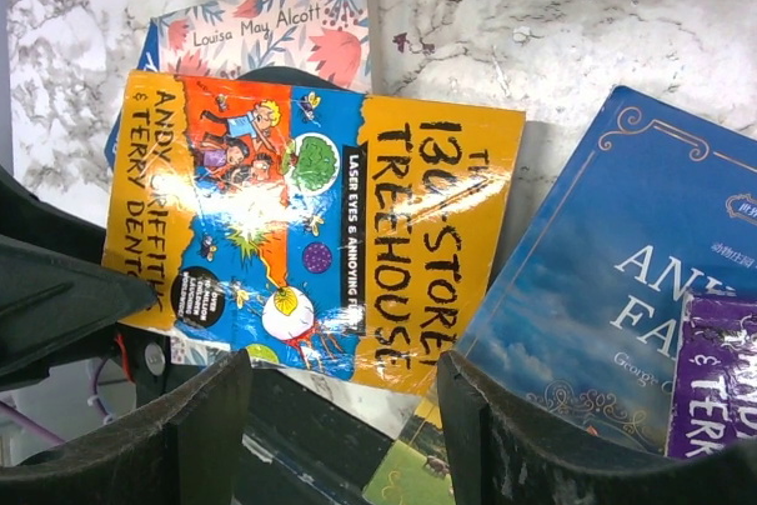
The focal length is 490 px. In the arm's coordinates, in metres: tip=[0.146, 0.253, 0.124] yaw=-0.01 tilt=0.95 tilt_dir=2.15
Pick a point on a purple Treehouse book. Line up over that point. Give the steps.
Purple Treehouse book: pixel (713, 405)
Where the gripper would land: (464, 324)
Gap right in the picture ≈ 0.090 m
Gap up in the picture ≈ -0.018 m
Picture right, in the arm's axes = (cos(yaw), sin(yaw)) = (cos(-0.01), sin(-0.01)) = (1.000, -0.010)
Picture up, in the arm's axes = (-sin(yaw), cos(yaw)) = (0.010, 1.000)
Move = gap right × picture right + gap up × picture up = 0.090 × (1.000, -0.010) + (-0.018) × (0.010, 1.000) = (0.090, -0.019) m
Goal = tip + move = (0.146, 0.253) + (0.090, -0.019) = (0.236, 0.234) m
Distance to move = √(0.090² + (-0.019)²) = 0.092 m
Lined up to begin with (within 0.02 m)? 0.092 ≥ 0.02, so no
